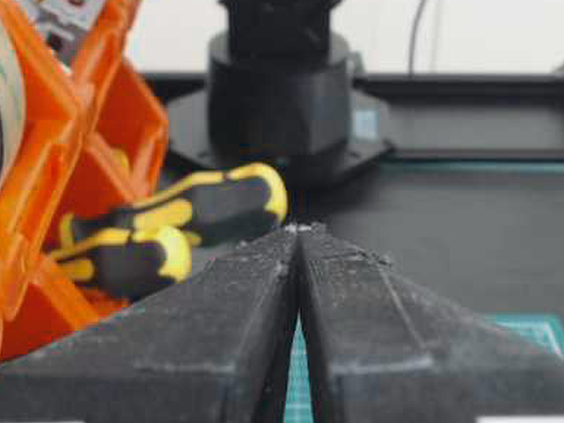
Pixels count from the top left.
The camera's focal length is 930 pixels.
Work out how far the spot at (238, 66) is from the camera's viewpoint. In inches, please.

Roughly 29.2in.

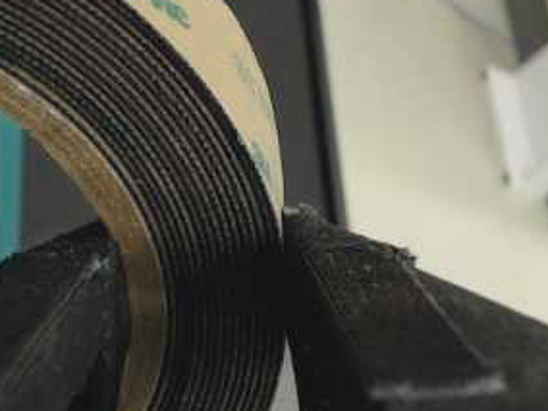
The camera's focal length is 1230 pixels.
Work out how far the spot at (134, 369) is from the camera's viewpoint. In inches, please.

Roughly 6.1in.

